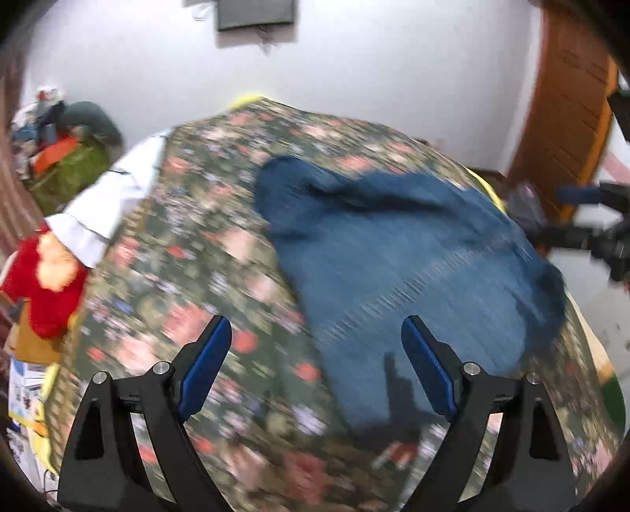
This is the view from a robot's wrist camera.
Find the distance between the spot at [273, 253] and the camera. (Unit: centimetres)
31.2 centimetres or so.
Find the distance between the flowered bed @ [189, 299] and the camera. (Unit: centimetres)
28.0 centimetres or so.
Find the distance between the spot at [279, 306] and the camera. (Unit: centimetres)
28.0 centimetres or so.
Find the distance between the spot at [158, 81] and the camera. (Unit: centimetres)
86.4 centimetres or so.
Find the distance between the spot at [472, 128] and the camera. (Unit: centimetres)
140.4 centimetres or so.
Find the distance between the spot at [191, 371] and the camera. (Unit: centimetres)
6.8 centimetres or so.
